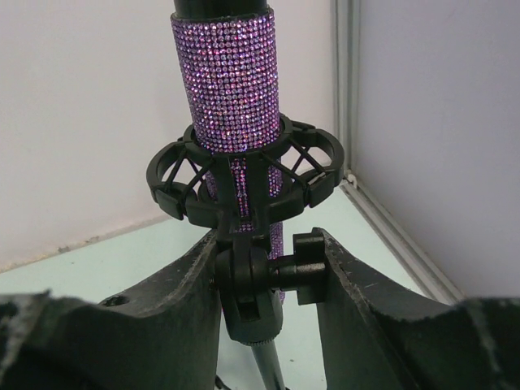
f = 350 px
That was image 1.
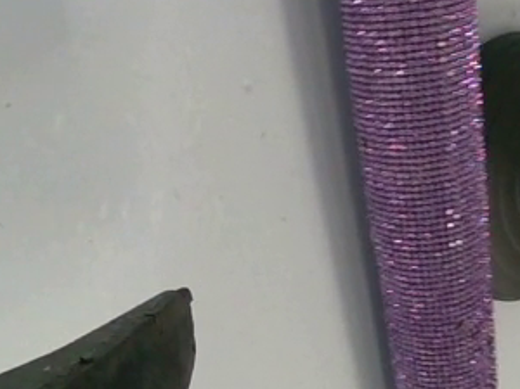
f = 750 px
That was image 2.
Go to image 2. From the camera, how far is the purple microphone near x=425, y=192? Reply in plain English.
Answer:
Roughly 22.7 centimeters from the viewpoint.
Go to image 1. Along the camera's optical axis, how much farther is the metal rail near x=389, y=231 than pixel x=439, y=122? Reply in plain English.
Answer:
By about 11.9 centimeters.
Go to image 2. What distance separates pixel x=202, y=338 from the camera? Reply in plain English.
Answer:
That's 22.7 centimeters.
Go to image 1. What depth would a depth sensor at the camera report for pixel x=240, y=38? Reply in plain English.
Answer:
It's 12.7 centimeters away.
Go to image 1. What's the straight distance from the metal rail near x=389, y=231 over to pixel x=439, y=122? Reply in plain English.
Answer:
Approximately 18.3 centimeters.
